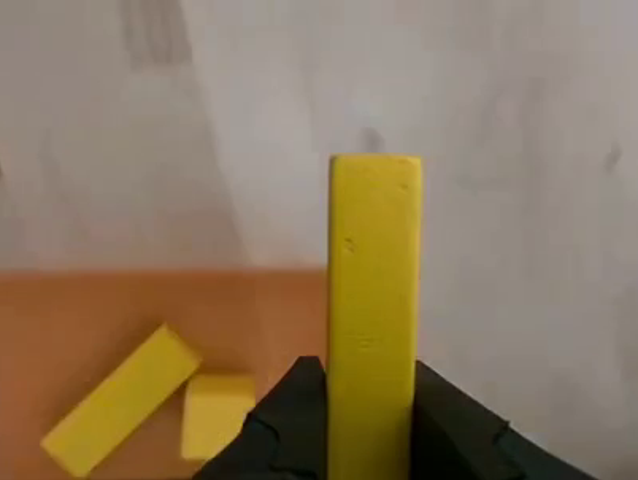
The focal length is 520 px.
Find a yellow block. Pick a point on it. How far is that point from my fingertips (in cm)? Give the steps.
Where the fingertips would meet: pixel (371, 376), depth ≈ 10.9 cm
Yellow block: pixel (373, 302), depth ≈ 7.8 cm
Ahead = object depth - fingertip depth = 7.8 - 10.9 = -3.1 cm
Right of the fingertips ≈ -0.3 cm
Down from the fingertips ≈ -1.6 cm
Total distance = √(ahead² + right² + down²) = √((-3.1)² + (-0.3)² + (-1.6)²) = 3.5 cm
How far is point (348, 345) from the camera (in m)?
0.08
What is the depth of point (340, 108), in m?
0.25
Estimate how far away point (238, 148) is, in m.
0.24
